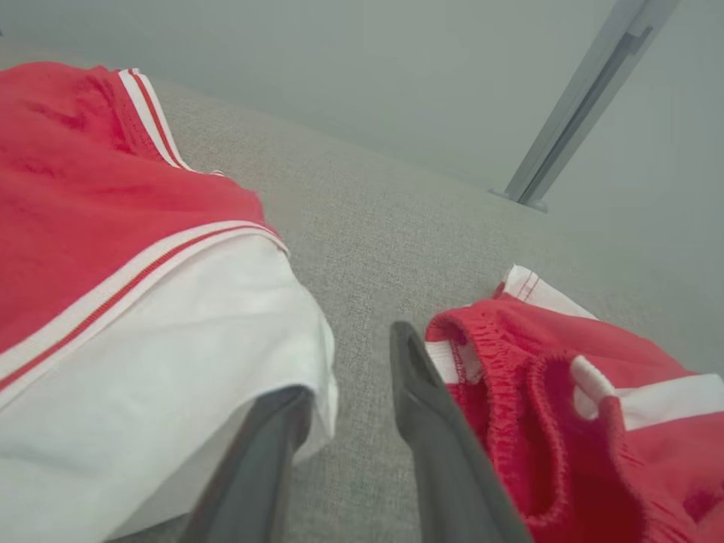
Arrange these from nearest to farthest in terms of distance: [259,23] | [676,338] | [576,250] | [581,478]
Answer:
[581,478] < [676,338] < [576,250] < [259,23]

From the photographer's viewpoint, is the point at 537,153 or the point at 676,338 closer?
the point at 676,338

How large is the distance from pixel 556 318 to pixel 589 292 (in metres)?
0.104

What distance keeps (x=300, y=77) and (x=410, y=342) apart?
0.560m

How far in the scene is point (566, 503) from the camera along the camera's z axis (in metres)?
0.123

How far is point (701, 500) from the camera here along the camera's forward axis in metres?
0.129

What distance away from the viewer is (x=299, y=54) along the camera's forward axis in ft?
1.720

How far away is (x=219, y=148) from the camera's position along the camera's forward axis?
26.2 centimetres

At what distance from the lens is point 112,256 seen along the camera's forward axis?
12.3cm

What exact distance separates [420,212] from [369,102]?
347 millimetres

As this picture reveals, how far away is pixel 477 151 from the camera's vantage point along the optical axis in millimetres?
570

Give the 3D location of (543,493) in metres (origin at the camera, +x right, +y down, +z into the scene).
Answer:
(0.064, 0.078, 0.132)

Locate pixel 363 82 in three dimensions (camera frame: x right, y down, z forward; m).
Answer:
(0.002, -0.273, 0.533)

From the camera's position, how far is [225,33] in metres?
0.522

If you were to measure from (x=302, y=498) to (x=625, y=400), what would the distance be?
0.140 m

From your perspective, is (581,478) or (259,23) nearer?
(581,478)

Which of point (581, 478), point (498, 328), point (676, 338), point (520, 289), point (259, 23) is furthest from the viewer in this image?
point (259, 23)

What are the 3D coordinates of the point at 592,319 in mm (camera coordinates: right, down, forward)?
(122, 26, 201)

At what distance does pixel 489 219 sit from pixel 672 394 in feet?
0.546

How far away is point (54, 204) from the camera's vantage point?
0.432 feet

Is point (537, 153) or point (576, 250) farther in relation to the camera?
point (537, 153)

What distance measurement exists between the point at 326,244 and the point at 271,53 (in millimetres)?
448

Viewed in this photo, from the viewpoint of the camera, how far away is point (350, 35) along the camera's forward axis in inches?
19.62
